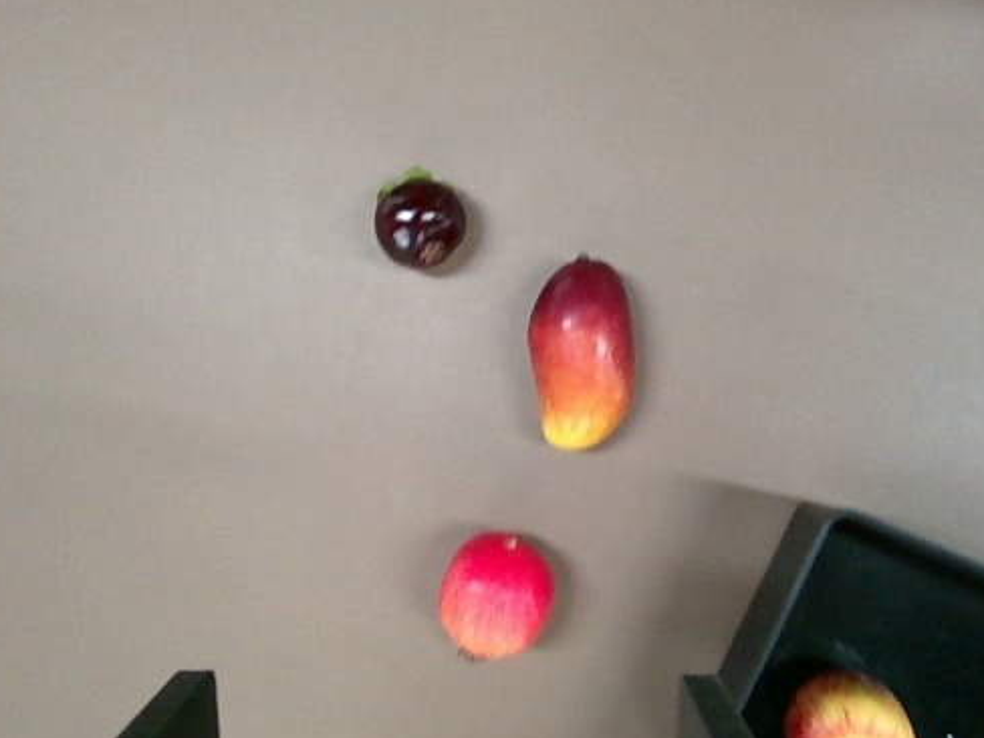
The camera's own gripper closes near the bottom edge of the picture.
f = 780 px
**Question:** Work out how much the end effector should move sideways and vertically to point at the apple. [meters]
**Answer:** Right by 0.219 meters and down by 0.148 meters

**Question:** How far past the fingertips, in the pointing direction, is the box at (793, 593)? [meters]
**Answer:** 0.258 meters

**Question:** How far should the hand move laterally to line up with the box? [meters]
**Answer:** Right by 0.172 meters

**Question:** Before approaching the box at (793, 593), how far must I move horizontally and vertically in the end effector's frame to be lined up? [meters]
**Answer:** Right by 0.172 meters and down by 0.056 meters

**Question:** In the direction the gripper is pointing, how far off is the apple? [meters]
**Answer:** 0.281 meters

